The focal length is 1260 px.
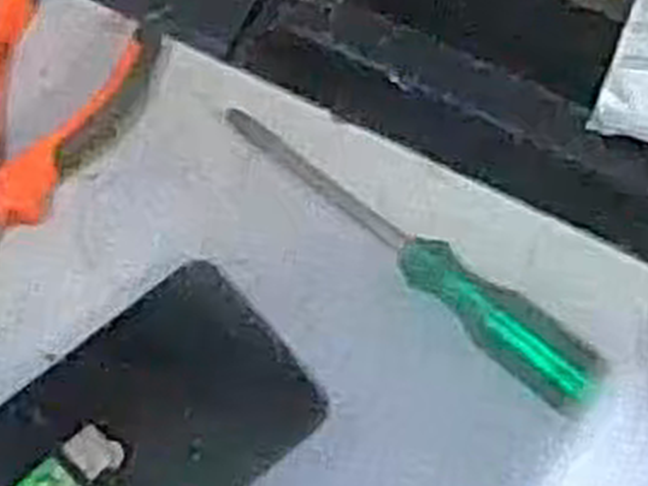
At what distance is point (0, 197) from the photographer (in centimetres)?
45.0

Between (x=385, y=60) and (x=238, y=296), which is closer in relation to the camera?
(x=238, y=296)

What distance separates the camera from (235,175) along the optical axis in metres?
0.464

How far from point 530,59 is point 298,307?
250 millimetres

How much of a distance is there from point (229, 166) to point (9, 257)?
0.286 feet

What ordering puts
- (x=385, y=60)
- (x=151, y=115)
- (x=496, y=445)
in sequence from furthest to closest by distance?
(x=385, y=60), (x=151, y=115), (x=496, y=445)

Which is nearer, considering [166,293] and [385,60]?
[166,293]

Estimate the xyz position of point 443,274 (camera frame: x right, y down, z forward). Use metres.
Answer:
(0.042, 0.011, 0.441)

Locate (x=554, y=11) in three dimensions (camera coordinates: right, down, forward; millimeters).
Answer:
(114, -115, 631)

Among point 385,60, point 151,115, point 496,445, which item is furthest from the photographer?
point 385,60

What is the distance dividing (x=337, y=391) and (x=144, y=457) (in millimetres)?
71

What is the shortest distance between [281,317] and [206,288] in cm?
2.9

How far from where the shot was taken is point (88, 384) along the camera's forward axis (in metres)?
0.435

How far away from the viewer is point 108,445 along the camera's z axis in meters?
0.418

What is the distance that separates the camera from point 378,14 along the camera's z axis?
65.5 cm

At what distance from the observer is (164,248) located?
17.84 inches

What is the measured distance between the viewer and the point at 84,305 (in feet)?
1.461

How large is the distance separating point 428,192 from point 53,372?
0.150 meters

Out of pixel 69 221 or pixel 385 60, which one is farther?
pixel 385 60

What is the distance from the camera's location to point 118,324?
0.442 m

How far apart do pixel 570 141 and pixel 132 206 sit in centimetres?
25.4

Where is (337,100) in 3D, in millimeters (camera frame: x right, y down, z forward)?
(7, -74, 652)

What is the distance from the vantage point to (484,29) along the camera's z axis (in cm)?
64.4
